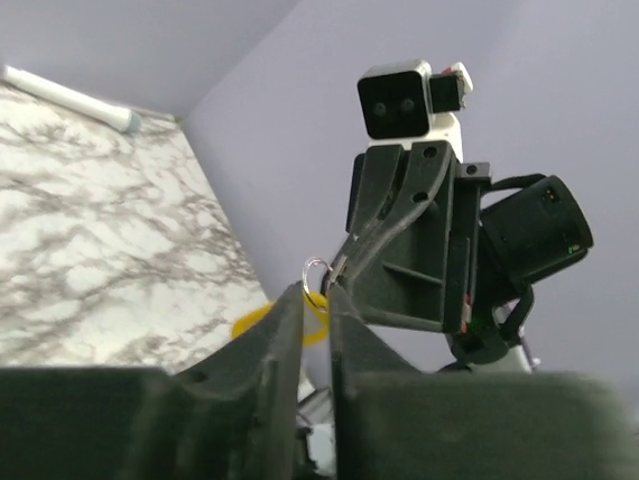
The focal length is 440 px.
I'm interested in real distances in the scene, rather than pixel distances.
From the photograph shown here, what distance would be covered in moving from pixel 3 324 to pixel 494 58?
0.858m

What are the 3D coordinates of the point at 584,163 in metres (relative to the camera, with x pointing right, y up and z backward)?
(0.447, 0.129, -0.719)

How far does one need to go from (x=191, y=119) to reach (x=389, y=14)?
551mm

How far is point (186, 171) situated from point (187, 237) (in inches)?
7.66

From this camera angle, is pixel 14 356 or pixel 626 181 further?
pixel 626 181

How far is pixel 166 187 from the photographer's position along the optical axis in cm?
92.6

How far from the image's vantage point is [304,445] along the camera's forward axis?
0.632 metres

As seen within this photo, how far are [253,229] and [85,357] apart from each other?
51.0 centimetres

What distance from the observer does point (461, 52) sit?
803mm

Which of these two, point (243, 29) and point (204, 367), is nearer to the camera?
point (204, 367)

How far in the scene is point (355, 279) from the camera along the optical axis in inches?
6.56

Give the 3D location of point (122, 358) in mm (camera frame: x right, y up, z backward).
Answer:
(-288, -173, -649)

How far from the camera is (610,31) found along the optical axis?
690 mm

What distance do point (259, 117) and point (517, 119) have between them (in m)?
0.561

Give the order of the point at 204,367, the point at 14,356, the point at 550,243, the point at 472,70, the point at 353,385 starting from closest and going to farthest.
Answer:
1. the point at 353,385
2. the point at 204,367
3. the point at 550,243
4. the point at 14,356
5. the point at 472,70

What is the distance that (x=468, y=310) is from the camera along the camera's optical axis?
0.227m

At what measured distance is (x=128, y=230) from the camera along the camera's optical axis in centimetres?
78.5

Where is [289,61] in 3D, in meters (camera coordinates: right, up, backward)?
(-0.066, 0.398, -0.979)

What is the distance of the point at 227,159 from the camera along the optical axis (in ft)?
3.540

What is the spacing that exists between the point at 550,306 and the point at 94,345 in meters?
0.740

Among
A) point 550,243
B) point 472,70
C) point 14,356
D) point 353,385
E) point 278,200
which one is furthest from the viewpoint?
point 278,200

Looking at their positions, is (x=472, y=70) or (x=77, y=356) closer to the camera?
(x=77, y=356)

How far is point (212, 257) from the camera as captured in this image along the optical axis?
0.924 metres
